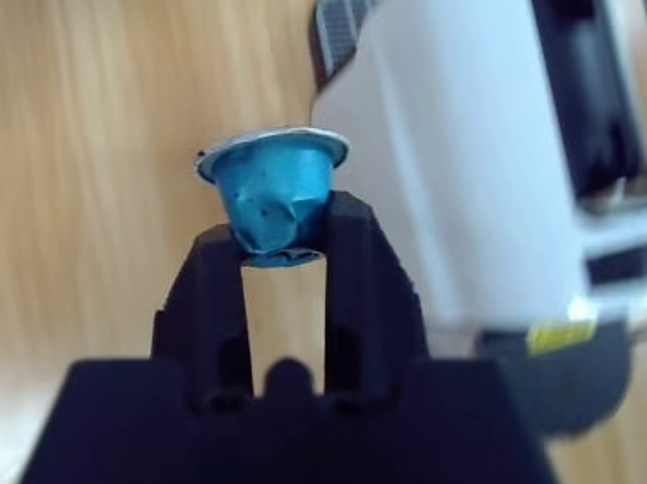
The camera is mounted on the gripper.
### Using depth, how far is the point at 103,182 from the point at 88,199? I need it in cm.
1.7 centimetres.

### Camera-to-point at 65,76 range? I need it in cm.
36.3 centimetres.

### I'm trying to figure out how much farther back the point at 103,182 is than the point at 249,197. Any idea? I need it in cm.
25.9 centimetres.

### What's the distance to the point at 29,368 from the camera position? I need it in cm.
33.9 centimetres.

